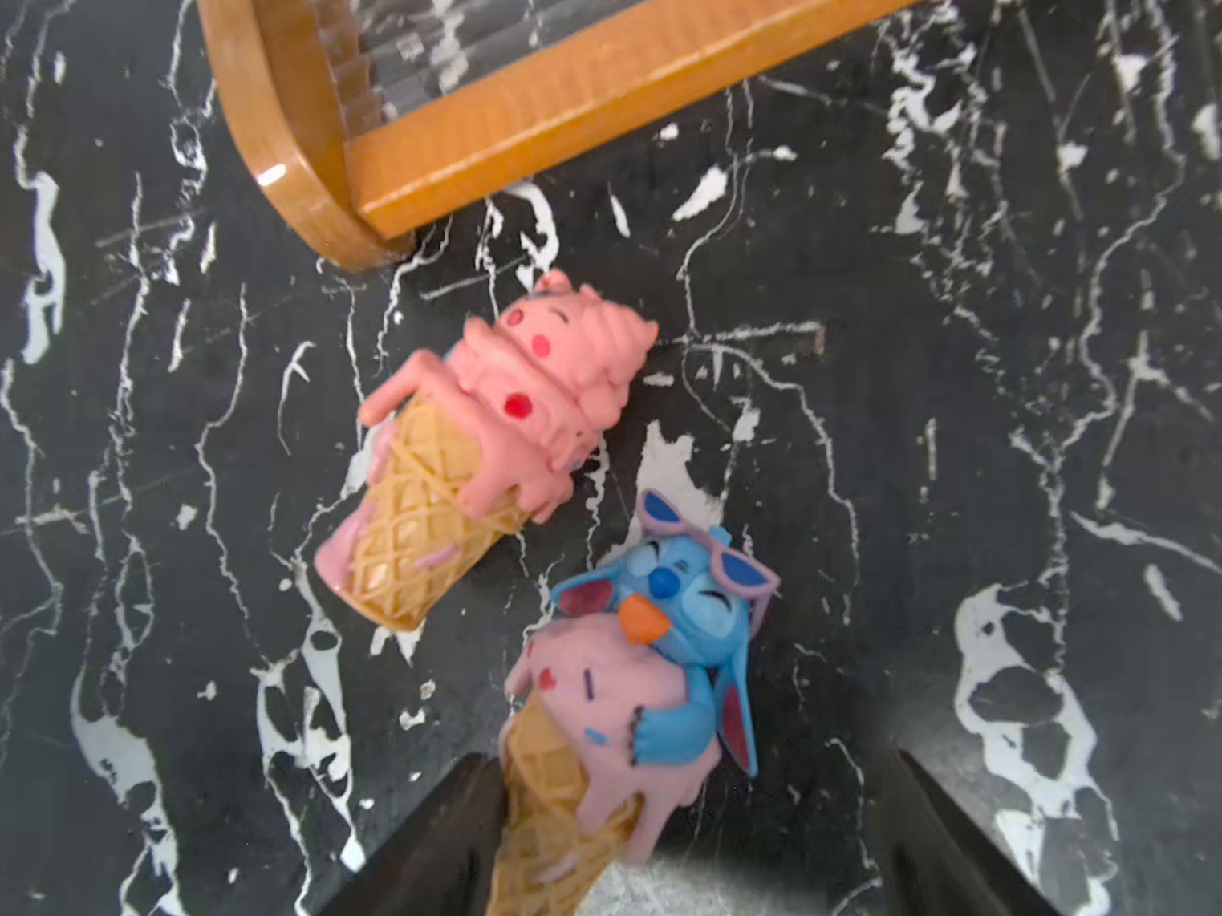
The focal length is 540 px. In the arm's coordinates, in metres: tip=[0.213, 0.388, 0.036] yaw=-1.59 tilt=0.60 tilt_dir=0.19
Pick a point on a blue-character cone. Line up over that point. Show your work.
Blue-character cone: pixel (623, 700)
Going straight down, the gripper lands at: (691, 778)
Offset right in the image ≈ -0.008 m
Offset up in the image ≈ 0.015 m
Image right, in the arm's axes = (cos(yaw), sin(yaw)) = (cos(-1.59), sin(-1.59)) = (-0.019, -1.000)
Image up, in the arm's axes = (-sin(yaw), cos(yaw)) = (1.000, -0.019)
Move = offset right * image right + offset up * image up = -0.008 * (-0.019, -1.000) + 0.015 * (1.000, -0.019) = (0.015, 0.008) m
Goal = tip + move = (0.213, 0.388) + (0.015, 0.008) = (0.228, 0.396) m
Distance to move = sqrt(0.015^2 + 0.008^2) = 0.017 m
Already lined up (within 0.02 m)? 0.017 < 0.02, so yes
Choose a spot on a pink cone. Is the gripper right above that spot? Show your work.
Pink cone: pixel (492, 451)
Going straight down, the gripper lands at: (691, 778)
Offset right in the image ≈ -0.034 m
Offset up in the image ≈ 0.053 m
Image right, in the arm's axes = (cos(yaw), sin(yaw)) = (cos(-1.59), sin(-1.59)) = (-0.019, -1.000)
Image up, in the arm's axes = (-sin(yaw), cos(yaw)) = (1.000, -0.019)
Move = offset right * image right + offset up * image up = -0.034 * (-0.019, -1.000) + 0.053 * (1.000, -0.019) = (0.054, 0.033) m
Goal = tip + move = (0.213, 0.388) + (0.054, 0.033) = (0.267, 0.421) m
Distance to move = sqrt(0.054^2 + 0.033^2) = 0.063 m
Lined up (within 0.02 m)? 0.063 >= 0.02, so no
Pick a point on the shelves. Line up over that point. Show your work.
Shelves: pixel (522, 101)
Going straight down, the gripper lands at: (691, 778)
Offset right in the image ≈ -0.035 m
Offset up in the image ≈ 0.124 m
Image right, in the arm's axes = (cos(yaw), sin(yaw)) = (cos(-1.59), sin(-1.59)) = (-0.019, -1.000)
Image up, in the arm's axes = (-sin(yaw), cos(yaw)) = (1.000, -0.019)
Move = offset right * image right + offset up * image up = -0.035 * (-0.019, -1.000) + 0.124 * (1.000, -0.019) = (0.125, 0.033) m
Goal = tip + move = (0.213, 0.388) + (0.125, 0.033) = (0.338, 0.421) m
Distance to move = sqrt(0.125^2 + 0.033^2) = 0.129 m
Already lined up (within 0.02 m)? 0.129 >= 0.02, so no
